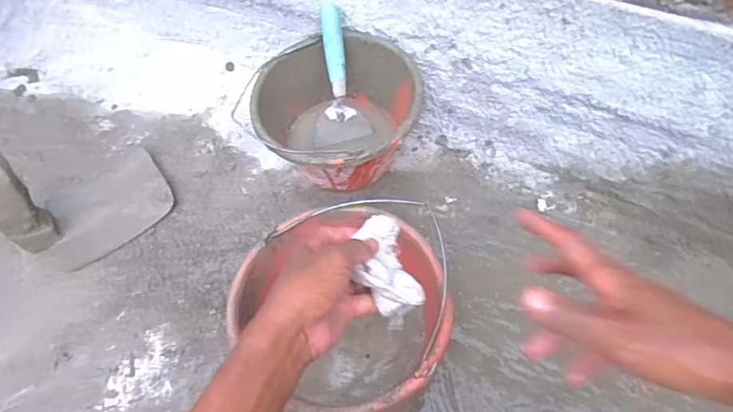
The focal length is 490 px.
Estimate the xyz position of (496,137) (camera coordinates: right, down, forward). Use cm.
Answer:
(21.6, -11.4, 81.2)

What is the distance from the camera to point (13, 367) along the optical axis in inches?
26.83

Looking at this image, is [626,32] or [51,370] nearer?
[626,32]

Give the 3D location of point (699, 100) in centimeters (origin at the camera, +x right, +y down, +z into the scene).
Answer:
(41.9, -13.3, 61.4)

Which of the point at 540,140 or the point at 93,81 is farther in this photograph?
the point at 93,81

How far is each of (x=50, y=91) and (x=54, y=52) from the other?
0.372 feet

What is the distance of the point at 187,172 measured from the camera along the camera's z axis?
2.842 feet

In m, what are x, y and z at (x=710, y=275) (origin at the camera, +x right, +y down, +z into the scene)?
(0.487, 0.099, 0.691)

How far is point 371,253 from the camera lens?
426 millimetres

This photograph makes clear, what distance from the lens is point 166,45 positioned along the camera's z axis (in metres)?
1.028

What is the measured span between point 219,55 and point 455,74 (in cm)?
51.5

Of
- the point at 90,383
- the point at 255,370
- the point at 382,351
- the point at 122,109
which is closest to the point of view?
the point at 255,370

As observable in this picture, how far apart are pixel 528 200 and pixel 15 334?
80.2 centimetres

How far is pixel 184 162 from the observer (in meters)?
0.881

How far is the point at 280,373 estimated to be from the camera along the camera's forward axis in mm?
342

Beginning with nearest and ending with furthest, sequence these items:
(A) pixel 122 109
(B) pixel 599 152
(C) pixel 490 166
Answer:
(B) pixel 599 152 → (C) pixel 490 166 → (A) pixel 122 109

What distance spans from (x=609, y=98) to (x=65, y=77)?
1036mm

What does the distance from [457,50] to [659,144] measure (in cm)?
31.4

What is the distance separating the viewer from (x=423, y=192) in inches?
32.02

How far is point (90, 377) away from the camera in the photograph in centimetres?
66.4

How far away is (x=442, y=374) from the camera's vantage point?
639 mm

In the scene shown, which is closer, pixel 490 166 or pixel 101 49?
pixel 490 166

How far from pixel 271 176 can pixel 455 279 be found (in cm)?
36.2
